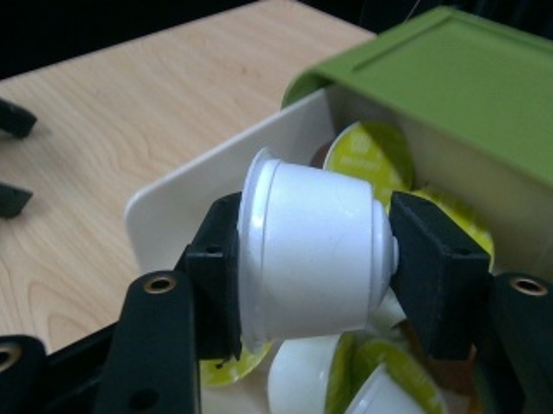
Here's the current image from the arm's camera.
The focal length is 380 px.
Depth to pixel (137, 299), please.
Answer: The depth is 64 millimetres.
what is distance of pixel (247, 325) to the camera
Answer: That's 83 millimetres.
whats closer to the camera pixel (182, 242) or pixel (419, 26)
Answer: Pixel (182, 242) is nearer the lens.
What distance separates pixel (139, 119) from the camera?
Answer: Maybe 349 millimetres.
